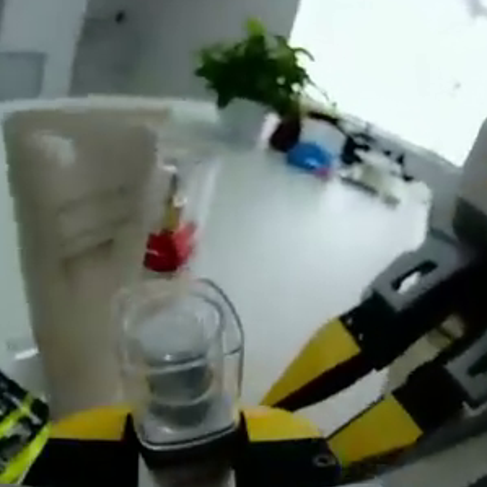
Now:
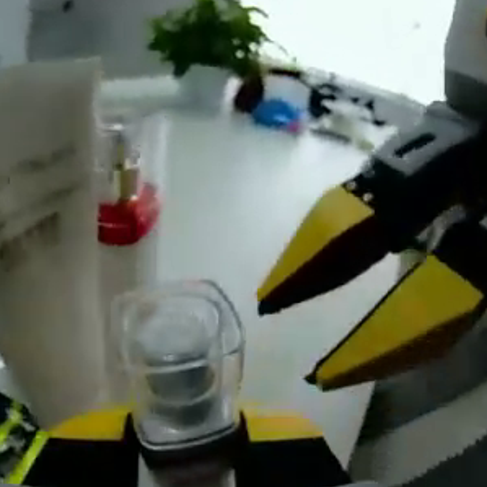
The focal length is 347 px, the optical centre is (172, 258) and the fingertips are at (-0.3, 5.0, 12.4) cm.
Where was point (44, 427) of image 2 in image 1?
[50, 423]
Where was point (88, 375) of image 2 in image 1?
[109, 376]
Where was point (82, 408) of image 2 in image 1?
[91, 406]
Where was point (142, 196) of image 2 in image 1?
[184, 231]
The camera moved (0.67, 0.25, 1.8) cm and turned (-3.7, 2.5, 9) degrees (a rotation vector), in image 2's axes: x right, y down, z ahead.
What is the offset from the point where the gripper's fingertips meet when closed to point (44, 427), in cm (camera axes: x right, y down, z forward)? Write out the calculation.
Match in image 1: (50, 423)
Lens distortion: too large to triangulate
Depth by eye ≈ 13.7 cm
Right of the camera ≈ -5.8 cm
Down from the camera ≈ 7.7 cm
From the fingertips = (right, down, depth) - fingertips = (-5.8, 7.7, 13.7) - (-0.3, 5.0, 12.4) = (-5.5, 2.7, 1.3) cm
Between the fingers? no
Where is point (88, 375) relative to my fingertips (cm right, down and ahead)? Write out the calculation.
Match in image 1: (109, 376)
Lens distortion: too large to triangulate
Depth by eye ≈ 13.1 cm
Right of the camera ≈ -3.4 cm
Down from the camera ≈ 4.7 cm
From the fingertips = (right, down, depth) - fingertips = (-3.4, 4.7, 13.1) - (-0.3, 5.0, 12.4) = (-3.1, -0.3, 0.7) cm
Between the fingers? maybe
